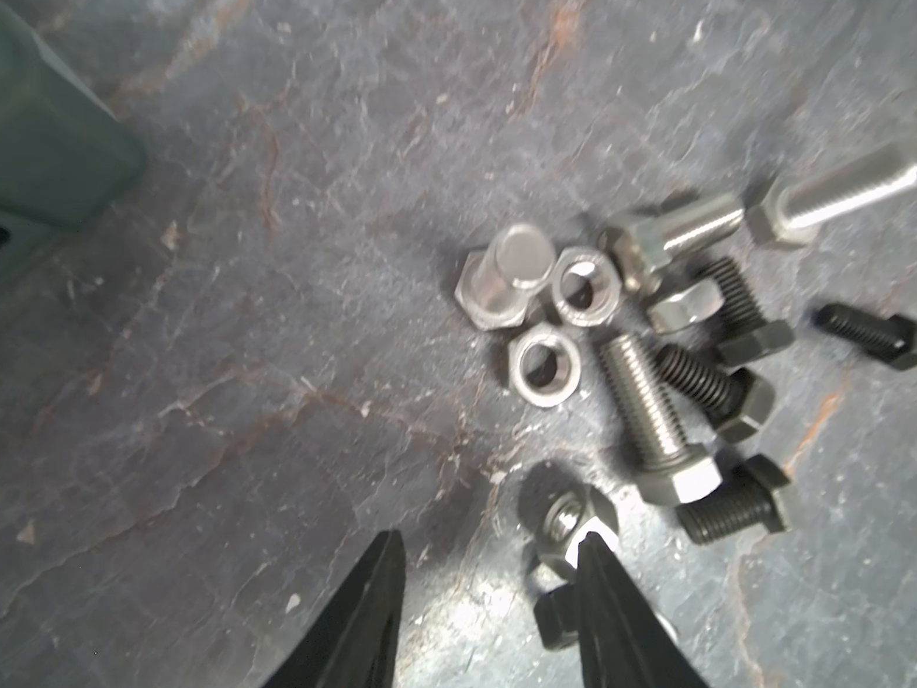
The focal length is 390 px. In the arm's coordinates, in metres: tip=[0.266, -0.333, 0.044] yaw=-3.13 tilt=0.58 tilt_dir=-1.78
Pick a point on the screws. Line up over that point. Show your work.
Screws: pixel (643, 400)
Going straight down, the gripper lands at: (467, 510)
Offset right in the image ≈ 0.054 m
Offset up in the image ≈ 0.033 m
Image right, in the arm's axes = (cos(yaw), sin(yaw)) = (cos(-3.13), sin(-3.13)) = (-1.000, -0.012)
Image up, in the arm's axes = (-sin(yaw), cos(yaw)) = (0.012, -1.000)
Move = offset right × image right + offset up × image up = 0.054 × (-1.000, -0.012) + 0.033 × (0.012, -1.000) = (-0.054, -0.034) m
Goal = tip + move = (0.266, -0.333) + (-0.054, -0.034) = (0.212, -0.367) m
Distance to move = √((-0.054)² + (-0.034)²) = 0.064 m
Lined up already (within 0.02 m)? 0.064 ≥ 0.02, so no
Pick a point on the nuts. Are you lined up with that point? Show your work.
Nuts: pixel (550, 398)
Going straight down, the gripper lands at: (467, 510)
Offset right in the image ≈ 0.024 m
Offset up in the image ≈ 0.035 m
Image right, in the arm's axes = (cos(yaw), sin(yaw)) = (cos(-3.13), sin(-3.13)) = (-1.000, -0.012)
Image up, in the arm's axes = (-sin(yaw), cos(yaw)) = (0.012, -1.000)
Move = offset right × image right + offset up × image up = 0.024 × (-1.000, -0.012) + 0.035 × (0.012, -1.000) = (-0.024, -0.035) m
Goal = tip + move = (0.266, -0.333) + (-0.024, -0.035) = (0.242, -0.368) m
Distance to move = √((-0.024)² + (-0.035)²) = 0.042 m
Lined up (within 0.02 m)? 0.042 ≥ 0.02, so no
